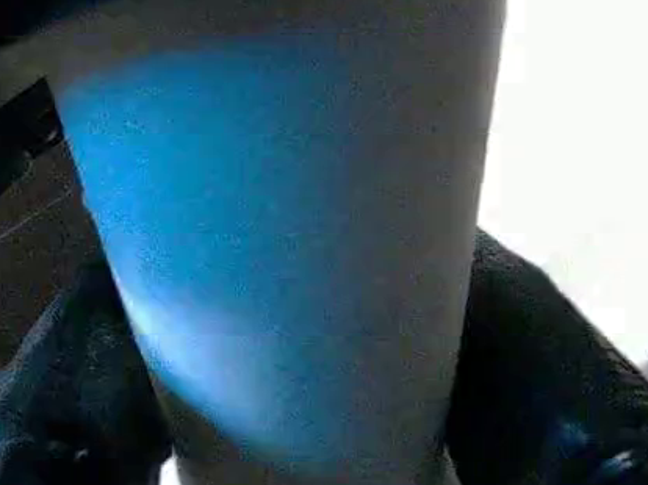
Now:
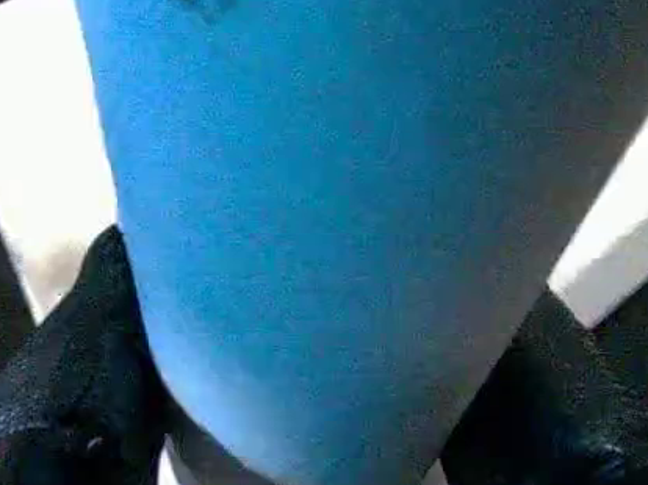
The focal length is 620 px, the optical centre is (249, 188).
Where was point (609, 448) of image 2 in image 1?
on the gripper
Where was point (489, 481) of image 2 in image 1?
on the gripper
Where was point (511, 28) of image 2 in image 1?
moved
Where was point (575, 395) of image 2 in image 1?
on the gripper
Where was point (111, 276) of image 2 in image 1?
on the gripper
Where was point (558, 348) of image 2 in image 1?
on the gripper
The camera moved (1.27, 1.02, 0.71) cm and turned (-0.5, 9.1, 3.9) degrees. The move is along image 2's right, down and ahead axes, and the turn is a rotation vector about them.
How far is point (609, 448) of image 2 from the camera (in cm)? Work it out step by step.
Match in image 1: it moves with the camera, so can't triangulate
Depth by eye ~ 6.3 cm
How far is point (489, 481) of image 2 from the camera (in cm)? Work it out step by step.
Match in image 1: it moves with the camera, so can't triangulate
Depth by eye ~ 7.5 cm
